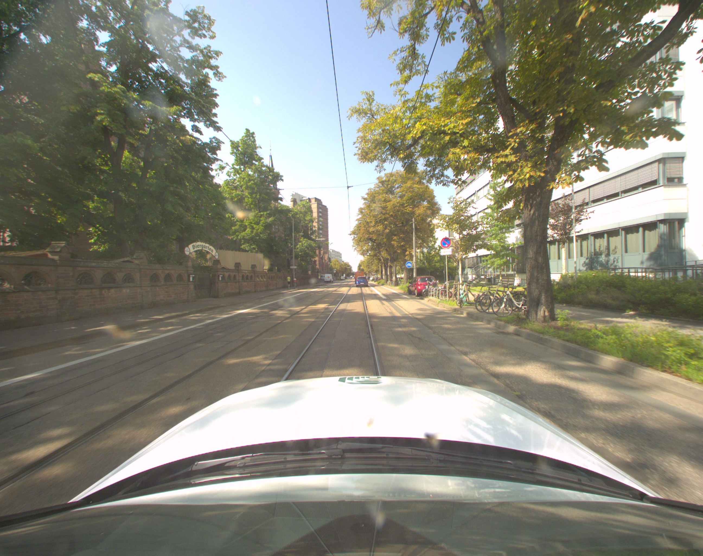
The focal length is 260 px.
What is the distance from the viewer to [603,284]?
37.1 ft

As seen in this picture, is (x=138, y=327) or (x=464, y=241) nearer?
(x=138, y=327)

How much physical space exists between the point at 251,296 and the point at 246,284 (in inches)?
137

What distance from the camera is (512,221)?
9.43 m

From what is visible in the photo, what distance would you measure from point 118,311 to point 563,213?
23254 millimetres

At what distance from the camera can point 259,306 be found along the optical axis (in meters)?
14.5

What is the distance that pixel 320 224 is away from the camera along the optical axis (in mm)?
50684

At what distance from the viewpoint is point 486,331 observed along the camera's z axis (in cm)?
715

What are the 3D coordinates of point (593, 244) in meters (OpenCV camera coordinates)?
(15.75, -2.08, 17.47)

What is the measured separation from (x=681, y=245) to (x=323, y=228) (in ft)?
145

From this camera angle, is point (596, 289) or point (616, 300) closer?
point (616, 300)

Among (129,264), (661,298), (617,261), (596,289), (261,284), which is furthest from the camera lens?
(261,284)

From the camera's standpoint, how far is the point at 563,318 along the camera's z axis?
25.6 ft

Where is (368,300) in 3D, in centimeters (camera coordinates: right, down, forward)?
(74, 146, 1623)

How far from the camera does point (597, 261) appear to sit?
17.3 m

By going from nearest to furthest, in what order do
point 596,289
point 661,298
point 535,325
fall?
point 535,325 → point 661,298 → point 596,289

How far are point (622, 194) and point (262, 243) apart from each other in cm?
3389

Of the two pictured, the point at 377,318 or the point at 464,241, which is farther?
the point at 464,241

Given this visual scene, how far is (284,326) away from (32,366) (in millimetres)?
5062

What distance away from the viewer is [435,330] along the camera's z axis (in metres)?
7.39

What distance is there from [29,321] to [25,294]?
84 cm

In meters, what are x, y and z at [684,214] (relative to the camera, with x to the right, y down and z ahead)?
(16.55, -3.07, 13.26)

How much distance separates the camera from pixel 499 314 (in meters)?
8.64
